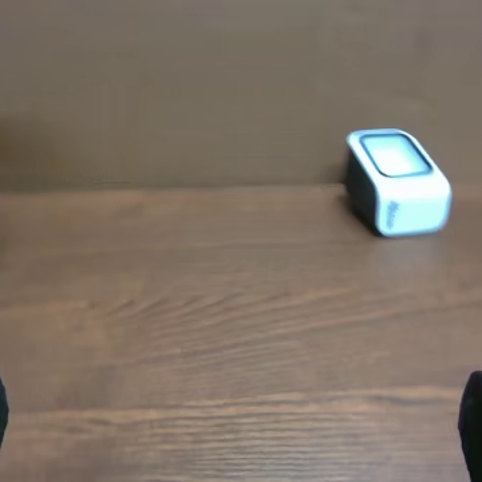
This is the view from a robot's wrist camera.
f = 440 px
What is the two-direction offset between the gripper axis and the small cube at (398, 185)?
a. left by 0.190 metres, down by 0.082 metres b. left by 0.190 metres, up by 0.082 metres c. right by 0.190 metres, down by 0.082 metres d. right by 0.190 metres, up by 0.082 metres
c.
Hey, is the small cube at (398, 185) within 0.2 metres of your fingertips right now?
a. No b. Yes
a.
